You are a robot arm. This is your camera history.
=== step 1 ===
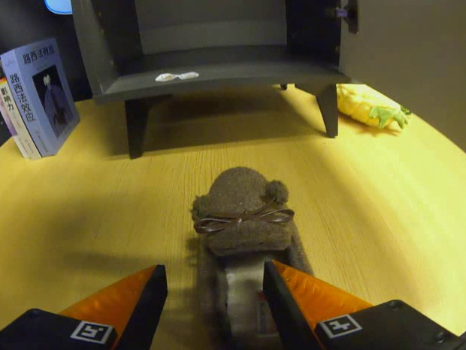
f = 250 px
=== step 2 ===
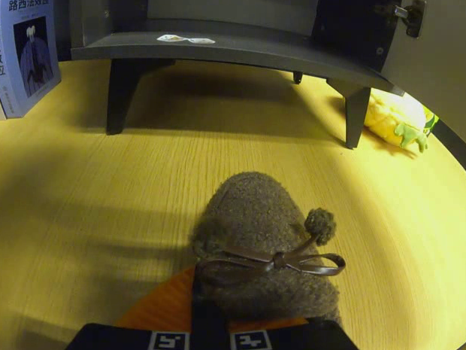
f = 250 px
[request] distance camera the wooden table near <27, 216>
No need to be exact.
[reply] Roughly 0.16 meters
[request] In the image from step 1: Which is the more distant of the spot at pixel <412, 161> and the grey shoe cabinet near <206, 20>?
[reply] The grey shoe cabinet near <206, 20>
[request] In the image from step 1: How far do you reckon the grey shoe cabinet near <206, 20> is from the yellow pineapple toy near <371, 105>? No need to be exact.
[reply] Roughly 0.40 meters
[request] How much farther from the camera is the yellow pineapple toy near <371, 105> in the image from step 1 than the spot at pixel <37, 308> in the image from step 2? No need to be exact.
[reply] 0.29 meters
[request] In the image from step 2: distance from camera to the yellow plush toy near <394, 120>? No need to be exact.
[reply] Roughly 0.34 meters
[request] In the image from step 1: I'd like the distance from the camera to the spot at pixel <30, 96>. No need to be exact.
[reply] Roughly 0.29 meters
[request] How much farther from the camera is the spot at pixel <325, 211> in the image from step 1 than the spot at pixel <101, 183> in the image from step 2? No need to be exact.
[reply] 0.07 meters
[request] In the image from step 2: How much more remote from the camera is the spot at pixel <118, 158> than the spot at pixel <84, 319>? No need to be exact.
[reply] Roughly 0.12 meters
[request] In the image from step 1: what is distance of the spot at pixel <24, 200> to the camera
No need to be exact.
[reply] Roughly 0.27 meters
